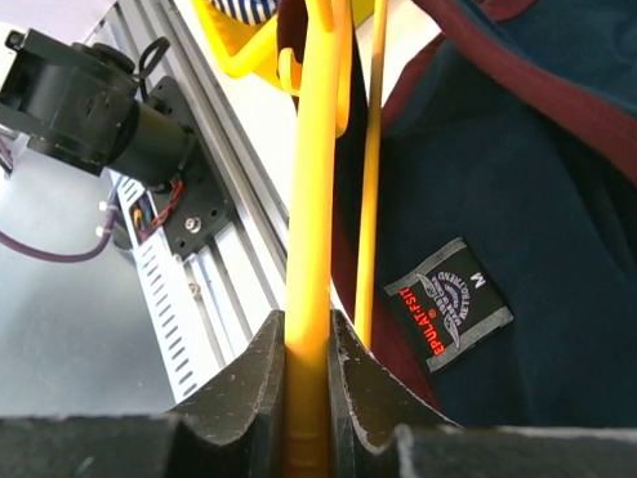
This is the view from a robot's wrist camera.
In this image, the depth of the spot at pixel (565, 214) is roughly 18.0 centimeters.
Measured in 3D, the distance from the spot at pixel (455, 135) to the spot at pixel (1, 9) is 61.7 centimeters.
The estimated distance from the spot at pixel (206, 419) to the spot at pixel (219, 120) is 41.7 centimeters.
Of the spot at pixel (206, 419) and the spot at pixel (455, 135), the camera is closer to the spot at pixel (206, 419).
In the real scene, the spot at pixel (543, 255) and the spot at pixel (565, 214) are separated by 1.7 centimeters, point to point.
